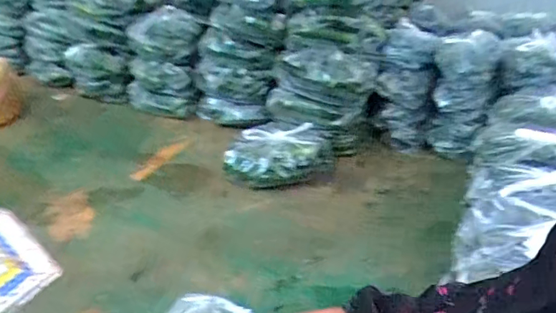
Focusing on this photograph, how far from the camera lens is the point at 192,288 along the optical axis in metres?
1.213

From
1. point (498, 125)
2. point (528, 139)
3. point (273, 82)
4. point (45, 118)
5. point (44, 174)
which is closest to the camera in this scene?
point (528, 139)

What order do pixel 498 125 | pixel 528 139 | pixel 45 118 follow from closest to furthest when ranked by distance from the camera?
pixel 528 139
pixel 498 125
pixel 45 118

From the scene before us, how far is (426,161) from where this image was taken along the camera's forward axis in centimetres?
183.2

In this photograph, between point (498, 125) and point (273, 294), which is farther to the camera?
point (498, 125)

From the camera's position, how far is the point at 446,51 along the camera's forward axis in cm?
168.0

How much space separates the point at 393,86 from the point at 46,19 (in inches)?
64.04

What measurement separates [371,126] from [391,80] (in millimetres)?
184

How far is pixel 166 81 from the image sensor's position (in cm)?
193.3

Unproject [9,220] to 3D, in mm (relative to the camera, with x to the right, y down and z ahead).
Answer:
(-435, 103, 749)

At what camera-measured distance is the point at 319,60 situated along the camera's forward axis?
5.318 ft

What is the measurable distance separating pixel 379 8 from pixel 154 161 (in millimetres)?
976

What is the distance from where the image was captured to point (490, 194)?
1.110 metres

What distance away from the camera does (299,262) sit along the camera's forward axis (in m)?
1.233

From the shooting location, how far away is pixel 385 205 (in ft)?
4.822

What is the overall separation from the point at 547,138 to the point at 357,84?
665mm

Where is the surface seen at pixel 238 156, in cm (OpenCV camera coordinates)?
(-13.0, 0.1, 152.9)

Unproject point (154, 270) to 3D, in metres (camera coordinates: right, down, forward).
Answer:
(-0.321, 0.295, 1.202)

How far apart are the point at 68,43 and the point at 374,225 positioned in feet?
5.433

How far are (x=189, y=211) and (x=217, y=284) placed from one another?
15.94 inches

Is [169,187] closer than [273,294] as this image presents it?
No

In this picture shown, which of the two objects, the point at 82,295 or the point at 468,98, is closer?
the point at 82,295

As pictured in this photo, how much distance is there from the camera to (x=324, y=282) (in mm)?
1190
